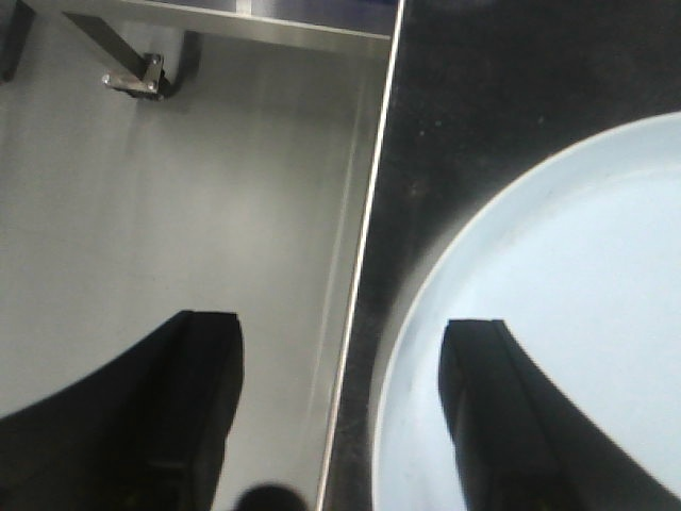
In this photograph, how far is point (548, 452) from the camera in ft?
0.246

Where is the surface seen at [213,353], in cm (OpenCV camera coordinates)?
(-2.2, 2.3, 10.0)

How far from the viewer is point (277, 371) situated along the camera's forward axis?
98.2cm

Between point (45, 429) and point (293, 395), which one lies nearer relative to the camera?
point (45, 429)

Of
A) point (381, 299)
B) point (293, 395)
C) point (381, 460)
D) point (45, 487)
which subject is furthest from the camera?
point (293, 395)

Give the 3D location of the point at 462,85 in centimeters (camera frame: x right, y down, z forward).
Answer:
(4.1, -4.5, 16.4)

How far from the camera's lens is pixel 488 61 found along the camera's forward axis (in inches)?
6.47

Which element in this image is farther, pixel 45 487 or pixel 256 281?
pixel 256 281

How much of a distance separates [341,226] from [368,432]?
854 millimetres

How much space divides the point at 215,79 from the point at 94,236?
0.391 meters

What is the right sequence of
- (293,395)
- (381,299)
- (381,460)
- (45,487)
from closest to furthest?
(45,487)
(381,460)
(381,299)
(293,395)

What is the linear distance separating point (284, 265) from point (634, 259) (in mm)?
868

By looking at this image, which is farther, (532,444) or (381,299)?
(381,299)

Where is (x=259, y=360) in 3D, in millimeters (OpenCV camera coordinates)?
(-131, 239, 986)

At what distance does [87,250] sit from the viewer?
1.029m

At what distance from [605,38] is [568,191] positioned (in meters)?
0.052

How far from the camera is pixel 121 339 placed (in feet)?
3.298

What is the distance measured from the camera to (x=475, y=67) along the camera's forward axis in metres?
0.164

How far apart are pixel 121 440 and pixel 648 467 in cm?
14.3

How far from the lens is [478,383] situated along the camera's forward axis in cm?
9.2

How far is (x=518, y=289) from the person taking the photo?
0.512ft

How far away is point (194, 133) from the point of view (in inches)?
41.20

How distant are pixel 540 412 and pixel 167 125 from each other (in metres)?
1.059
